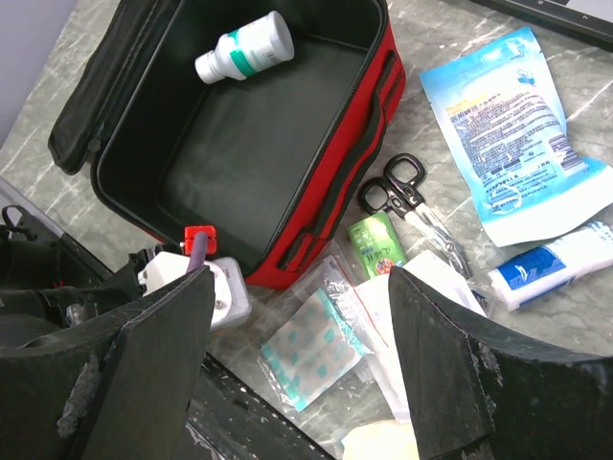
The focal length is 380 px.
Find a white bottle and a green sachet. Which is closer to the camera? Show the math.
White bottle: pixel (245, 48), depth ~ 36.6 cm
Green sachet: pixel (376, 244), depth ~ 31.3 cm
Comparison: 31.3 < 36.6
Closer to the camera: green sachet
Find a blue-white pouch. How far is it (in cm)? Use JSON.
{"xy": [508, 125], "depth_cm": 29.9}
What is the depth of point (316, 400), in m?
0.324
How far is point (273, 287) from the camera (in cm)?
32.2
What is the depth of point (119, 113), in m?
0.364
